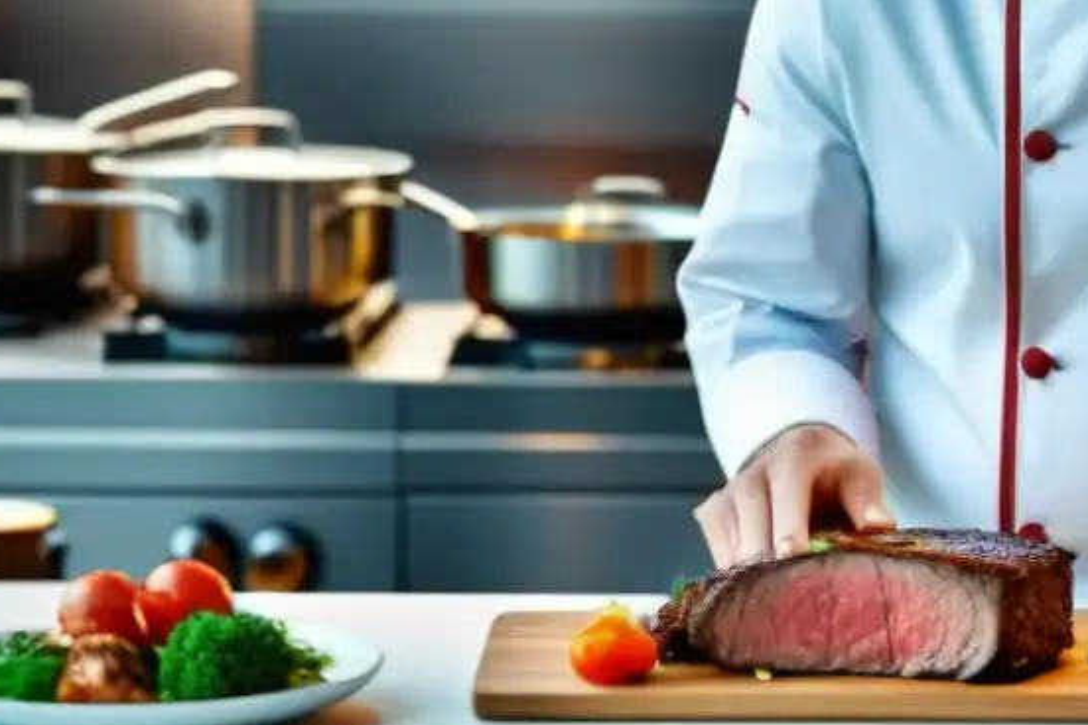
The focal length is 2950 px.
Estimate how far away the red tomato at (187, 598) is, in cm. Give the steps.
Edge pixels: (141, 619), (227, 579)
Physical span ≈ 6.8 cm
Span in the image = √((227 - 141)² + (619 - 579)²) = 95 px
Distance = focal length × physical span / span in the image = 2950 × 6.8 / 95 = 211.2 cm
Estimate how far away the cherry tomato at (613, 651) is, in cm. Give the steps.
Edge pixels: (569, 648), (657, 648)
Physical span ≈ 6.2 cm
Span in the image = 657 - 569 = 88 px
Distance = focal length × physical span / span in the image = 2950 × 6.2 / 88 = 207.8 cm
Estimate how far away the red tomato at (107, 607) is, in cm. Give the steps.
Edge pixels: (56, 620), (142, 620)
Physical span ≈ 6.0 cm
Span in the image = 142 - 56 = 86 px
Distance = focal length × physical span / span in the image = 2950 × 6.0 / 86 = 205.8 cm
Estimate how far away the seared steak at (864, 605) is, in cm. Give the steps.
Edge pixels: (655, 613), (1073, 613)
Physical span ≈ 30.0 cm
Span in the image = 1073 - 655 = 418 px
Distance = focal length × physical span / span in the image = 2950 × 30.0 / 418 = 211.7 cm
